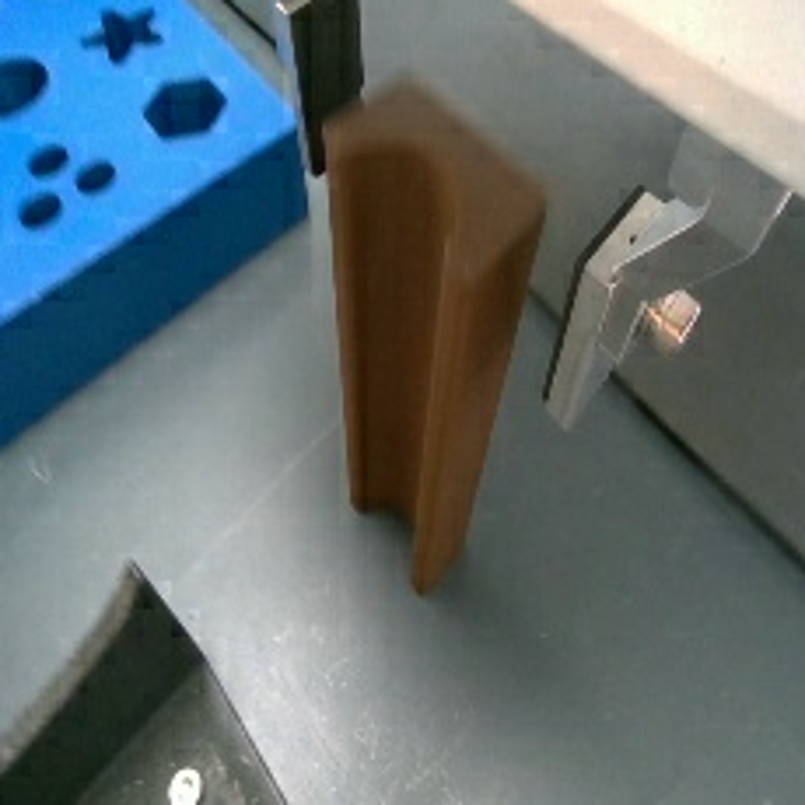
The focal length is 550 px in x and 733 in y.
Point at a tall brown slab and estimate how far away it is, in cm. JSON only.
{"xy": [414, 337], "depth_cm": 16.9}
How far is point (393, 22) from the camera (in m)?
0.34
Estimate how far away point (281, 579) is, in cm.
23.1
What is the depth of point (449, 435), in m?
0.15
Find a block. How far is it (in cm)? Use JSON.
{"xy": [131, 159], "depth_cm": 26.7}
